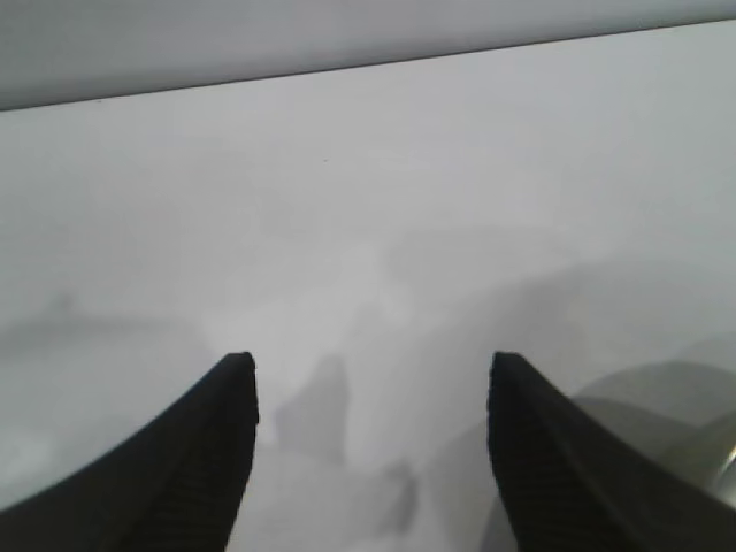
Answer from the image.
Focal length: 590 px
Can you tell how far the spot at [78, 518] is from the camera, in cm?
6.6 centimetres
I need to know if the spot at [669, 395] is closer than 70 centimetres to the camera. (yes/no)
yes
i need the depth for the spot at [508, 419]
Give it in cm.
10.9 centimetres
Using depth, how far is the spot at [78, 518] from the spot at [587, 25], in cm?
34.7 centimetres
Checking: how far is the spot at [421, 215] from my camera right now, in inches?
11.0 inches
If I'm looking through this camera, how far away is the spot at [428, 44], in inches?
12.1 inches
